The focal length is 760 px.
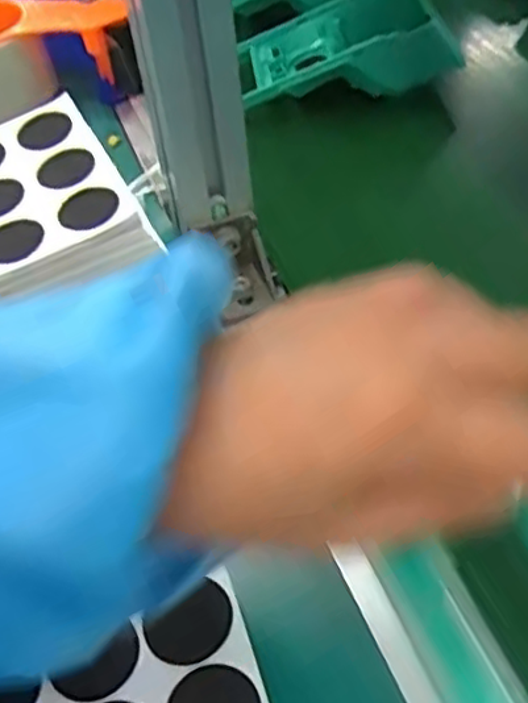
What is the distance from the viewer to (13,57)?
56.0 cm

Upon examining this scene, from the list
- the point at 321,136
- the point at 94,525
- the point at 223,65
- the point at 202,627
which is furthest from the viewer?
the point at 321,136

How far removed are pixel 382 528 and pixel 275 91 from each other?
1.418ft

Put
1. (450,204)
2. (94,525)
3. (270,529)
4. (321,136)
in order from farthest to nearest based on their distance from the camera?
(450,204), (321,136), (270,529), (94,525)

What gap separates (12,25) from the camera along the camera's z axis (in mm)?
563

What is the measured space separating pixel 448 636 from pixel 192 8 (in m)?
0.296

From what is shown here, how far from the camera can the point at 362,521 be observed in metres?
0.186

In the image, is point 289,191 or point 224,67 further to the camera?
point 289,191

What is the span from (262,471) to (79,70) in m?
0.497

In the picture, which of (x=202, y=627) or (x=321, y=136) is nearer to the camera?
(x=202, y=627)

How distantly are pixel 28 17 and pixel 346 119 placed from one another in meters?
0.243

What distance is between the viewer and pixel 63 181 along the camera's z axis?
1.244ft

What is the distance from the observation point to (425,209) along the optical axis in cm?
65.4

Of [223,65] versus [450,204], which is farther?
[450,204]

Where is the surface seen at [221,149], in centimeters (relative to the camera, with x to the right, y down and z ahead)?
(-2.2, -10.6, 40.7)

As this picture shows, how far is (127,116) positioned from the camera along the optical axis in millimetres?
582

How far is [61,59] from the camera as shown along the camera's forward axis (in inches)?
22.48

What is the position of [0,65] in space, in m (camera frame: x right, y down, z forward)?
(-0.189, -0.205, 0.565)

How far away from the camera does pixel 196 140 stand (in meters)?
0.406

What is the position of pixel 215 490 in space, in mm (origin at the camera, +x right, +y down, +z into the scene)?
(-11, 32, 169)

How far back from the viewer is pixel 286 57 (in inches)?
23.45

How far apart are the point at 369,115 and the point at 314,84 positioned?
0.184 feet

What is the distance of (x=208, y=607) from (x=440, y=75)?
0.439m
